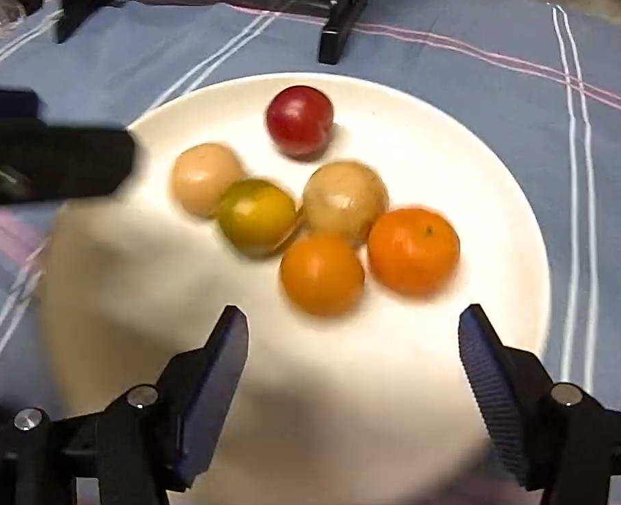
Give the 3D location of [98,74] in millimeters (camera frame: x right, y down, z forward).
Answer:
(-199, -154, 322)

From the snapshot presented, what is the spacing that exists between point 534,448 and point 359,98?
234mm

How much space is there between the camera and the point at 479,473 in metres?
0.153

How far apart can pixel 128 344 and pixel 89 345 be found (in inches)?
0.78

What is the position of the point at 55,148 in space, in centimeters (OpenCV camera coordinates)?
(-5.3, -1.9, 7.2)

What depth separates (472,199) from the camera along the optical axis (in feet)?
0.709

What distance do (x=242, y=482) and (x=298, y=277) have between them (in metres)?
0.089

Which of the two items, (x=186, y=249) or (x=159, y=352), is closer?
(x=159, y=352)

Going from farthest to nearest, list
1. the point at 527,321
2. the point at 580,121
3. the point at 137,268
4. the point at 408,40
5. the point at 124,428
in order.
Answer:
the point at 408,40 > the point at 580,121 > the point at 137,268 > the point at 527,321 > the point at 124,428

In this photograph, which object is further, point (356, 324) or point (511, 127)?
point (511, 127)

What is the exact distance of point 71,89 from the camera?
0.315 meters

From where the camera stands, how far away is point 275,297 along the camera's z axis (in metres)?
0.206

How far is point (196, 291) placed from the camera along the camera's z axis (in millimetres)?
209

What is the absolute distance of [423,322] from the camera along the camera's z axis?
0.195 m

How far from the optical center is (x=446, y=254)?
0.590 feet

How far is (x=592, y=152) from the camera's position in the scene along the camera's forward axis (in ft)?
0.802

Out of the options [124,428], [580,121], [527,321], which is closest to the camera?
[124,428]

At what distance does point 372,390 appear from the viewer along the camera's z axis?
0.179 meters

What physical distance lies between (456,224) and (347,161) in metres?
0.068

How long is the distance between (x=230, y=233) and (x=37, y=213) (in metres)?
0.158

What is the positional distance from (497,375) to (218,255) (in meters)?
0.164

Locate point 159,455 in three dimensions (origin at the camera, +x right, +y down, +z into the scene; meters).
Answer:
(-0.029, 0.039, 0.070)
